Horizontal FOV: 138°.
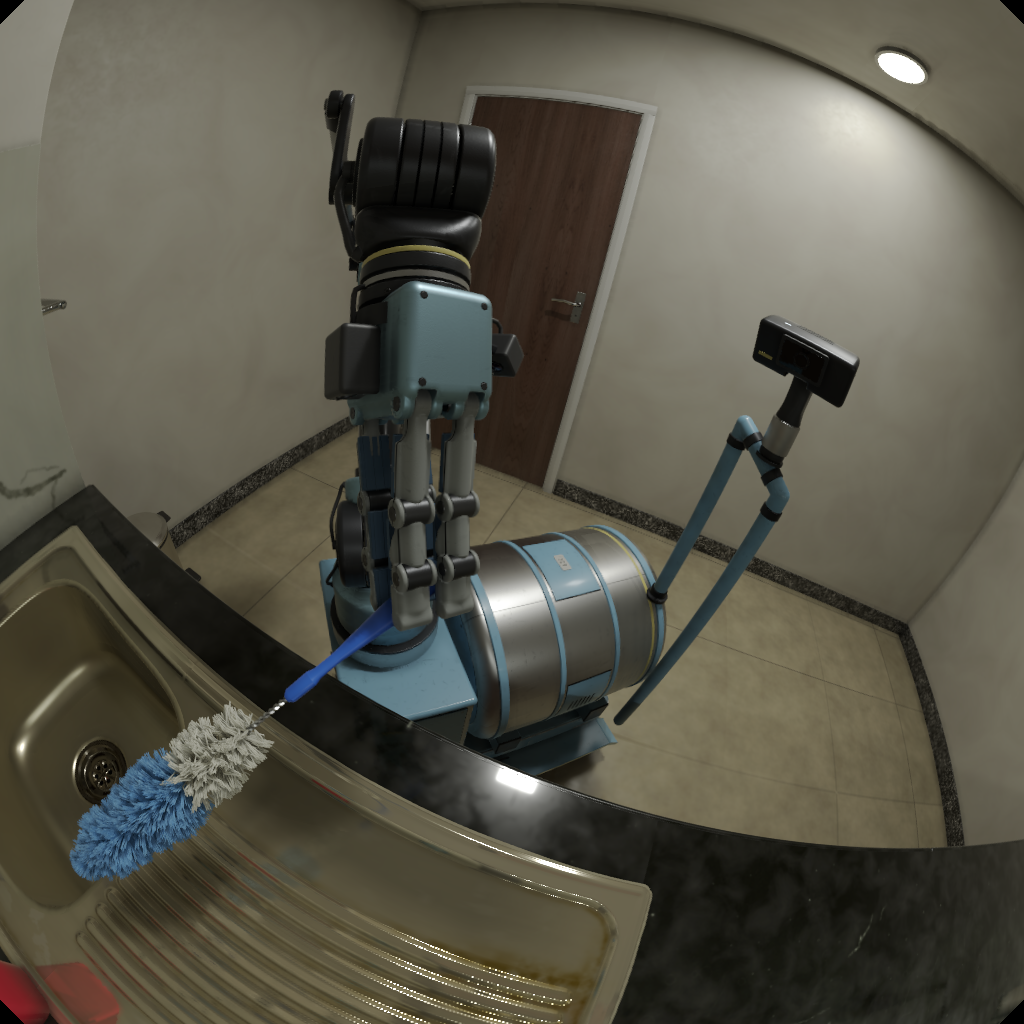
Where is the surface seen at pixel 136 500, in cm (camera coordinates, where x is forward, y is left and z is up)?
(119.1, 144.3, 4.4)

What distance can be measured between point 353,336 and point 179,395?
1642 millimetres

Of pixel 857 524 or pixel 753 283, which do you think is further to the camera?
pixel 857 524

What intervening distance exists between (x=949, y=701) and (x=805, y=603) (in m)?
1.12

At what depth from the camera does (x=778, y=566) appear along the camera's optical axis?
6.757 ft

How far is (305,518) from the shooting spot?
179.6 cm

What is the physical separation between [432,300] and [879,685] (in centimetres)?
265.3

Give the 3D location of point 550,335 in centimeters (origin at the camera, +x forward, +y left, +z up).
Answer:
(190.4, -18.3, 83.9)

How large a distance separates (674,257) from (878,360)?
3.487 feet

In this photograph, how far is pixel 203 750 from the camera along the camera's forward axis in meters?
0.15

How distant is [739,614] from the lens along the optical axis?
1845 millimetres

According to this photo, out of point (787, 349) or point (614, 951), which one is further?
point (787, 349)

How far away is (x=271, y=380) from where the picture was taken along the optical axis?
1708 millimetres

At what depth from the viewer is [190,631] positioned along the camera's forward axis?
0.39 m

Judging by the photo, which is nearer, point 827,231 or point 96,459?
point 96,459

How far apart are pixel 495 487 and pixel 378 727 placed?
1947mm

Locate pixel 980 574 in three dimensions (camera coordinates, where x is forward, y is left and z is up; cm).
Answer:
(131.8, -262.4, -35.0)

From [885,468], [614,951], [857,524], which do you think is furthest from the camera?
[857,524]

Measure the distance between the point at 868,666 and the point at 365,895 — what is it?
2581 millimetres

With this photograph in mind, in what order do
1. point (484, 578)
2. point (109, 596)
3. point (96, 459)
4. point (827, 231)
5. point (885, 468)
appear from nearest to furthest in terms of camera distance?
point (109, 596) < point (484, 578) < point (96, 459) < point (827, 231) < point (885, 468)

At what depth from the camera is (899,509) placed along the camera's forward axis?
160.4 cm

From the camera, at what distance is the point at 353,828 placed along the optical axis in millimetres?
291

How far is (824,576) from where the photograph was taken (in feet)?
6.46
